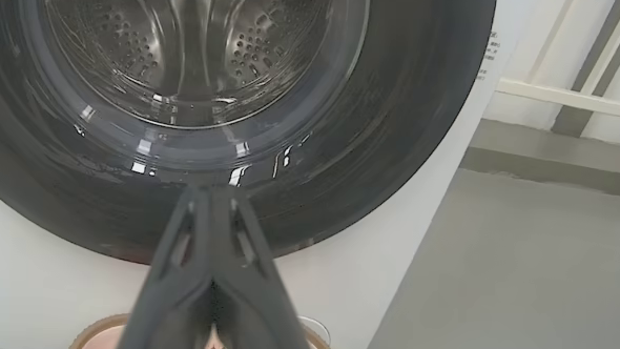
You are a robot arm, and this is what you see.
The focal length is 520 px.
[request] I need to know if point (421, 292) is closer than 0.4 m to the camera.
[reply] no
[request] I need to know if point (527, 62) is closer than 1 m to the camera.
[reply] no
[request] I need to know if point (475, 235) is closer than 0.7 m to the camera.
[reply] no
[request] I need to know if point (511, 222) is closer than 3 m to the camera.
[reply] yes
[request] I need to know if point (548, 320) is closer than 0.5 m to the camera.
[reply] no
